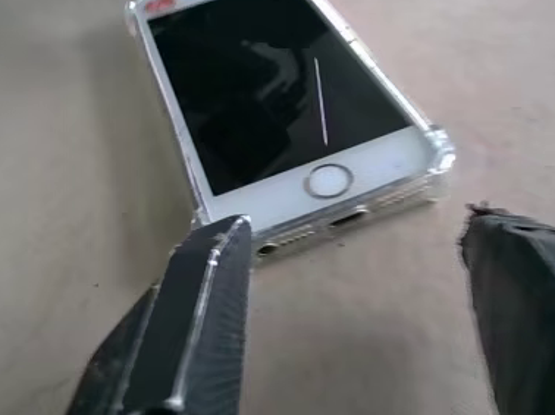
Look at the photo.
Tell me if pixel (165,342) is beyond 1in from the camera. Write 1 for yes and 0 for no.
1
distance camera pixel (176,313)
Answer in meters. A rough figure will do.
~0.07m
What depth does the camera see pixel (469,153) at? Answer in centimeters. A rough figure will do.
~14cm
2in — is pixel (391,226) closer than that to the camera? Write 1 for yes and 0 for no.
0
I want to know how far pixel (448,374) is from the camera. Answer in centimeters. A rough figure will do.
~10cm
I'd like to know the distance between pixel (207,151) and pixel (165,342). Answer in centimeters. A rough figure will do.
~8cm
